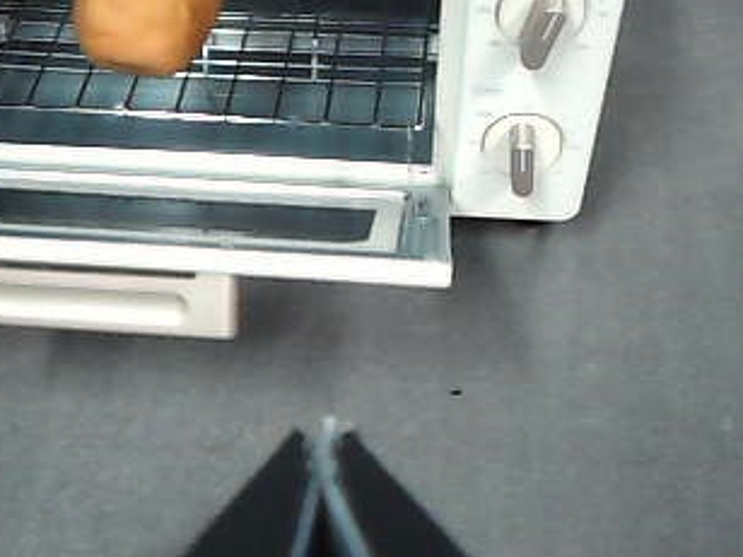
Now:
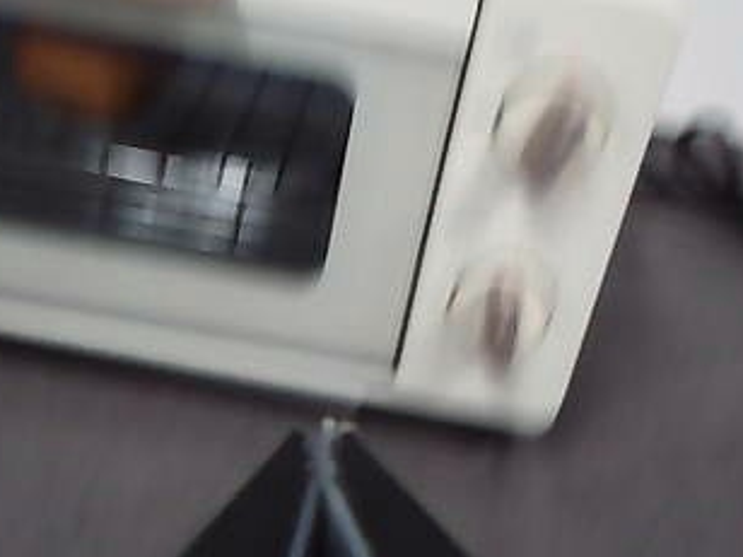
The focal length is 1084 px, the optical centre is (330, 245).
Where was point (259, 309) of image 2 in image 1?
[334, 164]
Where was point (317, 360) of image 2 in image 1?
[385, 193]
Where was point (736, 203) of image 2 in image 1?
out of view
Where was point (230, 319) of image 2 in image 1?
[313, 173]
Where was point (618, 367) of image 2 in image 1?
[644, 130]
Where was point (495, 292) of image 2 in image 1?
[514, 134]
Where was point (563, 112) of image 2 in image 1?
[545, 6]
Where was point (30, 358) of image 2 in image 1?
[169, 210]
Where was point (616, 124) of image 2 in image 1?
out of view
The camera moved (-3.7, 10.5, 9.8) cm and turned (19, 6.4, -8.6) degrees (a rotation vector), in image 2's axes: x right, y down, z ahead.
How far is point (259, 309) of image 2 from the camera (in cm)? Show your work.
Same point in image 1: (334, 164)
Lens distortion: small
Corrected for the turn = (334, 164) rotated by (-19, -6.4, 8.6) degrees = (195, 522)
Parallax in y = 522 - 309 = 213 px
Pixels from centre = 522 - 245 = 277 px
Depth = (focal length × move down - pixels from centre × move ahead) / parallax = (1084 × 10.5 - 277 × 9.8) / 213 = (11382 - 2714.6) / 213 = 8667.4 / 213 = 40.7 cm
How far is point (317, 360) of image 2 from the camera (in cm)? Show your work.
Same point in image 1: (385, 193)
Lens distortion: small
Corrected for the turn = (385, 193) rotated by (-19, -6.4, 8.6) degrees = (242, 560)
Parallax in y = 560 - 360 = 200 px
Pixels from centre = 560 - 245 = 315 px
Depth = (focal length × move down - pixels from centre × move ahead) / parallax = (1084 × 10.5 - 315 × 9.8) / 200 = (11382 - 3087) / 200 = 8295 / 200 = 41.5 cm
